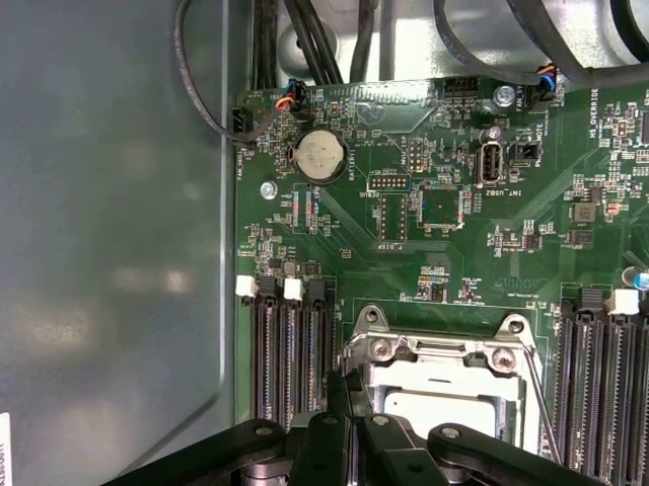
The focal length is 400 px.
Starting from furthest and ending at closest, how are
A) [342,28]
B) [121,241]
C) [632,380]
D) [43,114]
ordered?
[342,28] → [632,380] → [121,241] → [43,114]

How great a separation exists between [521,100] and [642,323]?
8.9cm

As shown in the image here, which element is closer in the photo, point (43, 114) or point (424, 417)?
point (43, 114)

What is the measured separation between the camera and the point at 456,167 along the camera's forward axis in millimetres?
156

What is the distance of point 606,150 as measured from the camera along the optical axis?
0.471 ft

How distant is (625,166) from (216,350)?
0.571 feet

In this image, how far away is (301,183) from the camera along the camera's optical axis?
0.564ft

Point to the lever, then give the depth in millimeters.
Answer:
(536, 391), 143 millimeters

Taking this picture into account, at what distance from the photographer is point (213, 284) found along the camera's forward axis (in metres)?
0.171

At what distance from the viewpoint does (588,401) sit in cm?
14.7

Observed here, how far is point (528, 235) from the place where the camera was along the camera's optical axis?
0.494ft

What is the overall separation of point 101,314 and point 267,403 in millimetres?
92

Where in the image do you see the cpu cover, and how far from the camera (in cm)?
[430, 357], 15.6 cm

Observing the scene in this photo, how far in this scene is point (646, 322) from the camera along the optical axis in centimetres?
13.5

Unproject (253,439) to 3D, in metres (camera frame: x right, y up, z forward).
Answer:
(-0.019, -0.051, 0.107)

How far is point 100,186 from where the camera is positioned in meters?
0.110

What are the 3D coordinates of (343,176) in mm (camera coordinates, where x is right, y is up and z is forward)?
(9, 31, 167)

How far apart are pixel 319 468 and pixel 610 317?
0.112 meters
